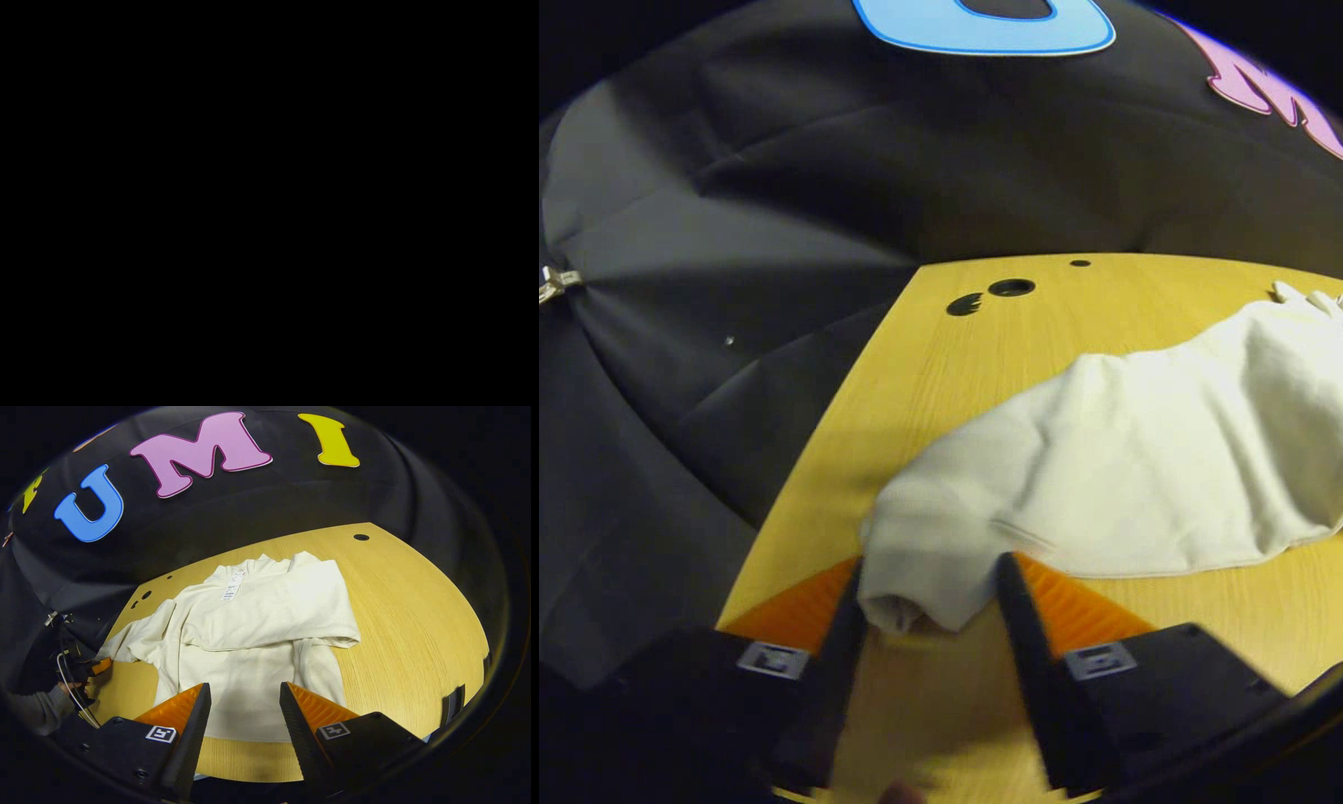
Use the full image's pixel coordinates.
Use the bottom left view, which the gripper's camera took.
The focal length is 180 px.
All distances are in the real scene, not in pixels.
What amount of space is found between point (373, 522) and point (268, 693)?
2.603ft

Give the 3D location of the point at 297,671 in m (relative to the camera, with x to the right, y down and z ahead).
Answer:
(0.051, 0.111, 0.245)

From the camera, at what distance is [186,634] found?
1.145ft

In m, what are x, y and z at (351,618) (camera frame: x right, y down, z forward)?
(0.143, 0.023, 0.267)

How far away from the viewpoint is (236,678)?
0.873 ft

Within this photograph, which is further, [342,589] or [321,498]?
[321,498]

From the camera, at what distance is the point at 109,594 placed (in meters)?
0.595

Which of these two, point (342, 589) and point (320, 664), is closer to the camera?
point (320, 664)

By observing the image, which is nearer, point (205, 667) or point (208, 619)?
point (205, 667)

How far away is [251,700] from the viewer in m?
0.233

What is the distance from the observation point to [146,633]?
0.357 metres

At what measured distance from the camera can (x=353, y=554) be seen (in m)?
0.444

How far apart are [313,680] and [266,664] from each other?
0.280 ft

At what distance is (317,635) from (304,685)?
84 mm

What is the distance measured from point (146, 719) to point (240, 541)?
0.642 metres

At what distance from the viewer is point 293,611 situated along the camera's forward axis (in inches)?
12.73

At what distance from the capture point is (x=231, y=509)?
0.490 m
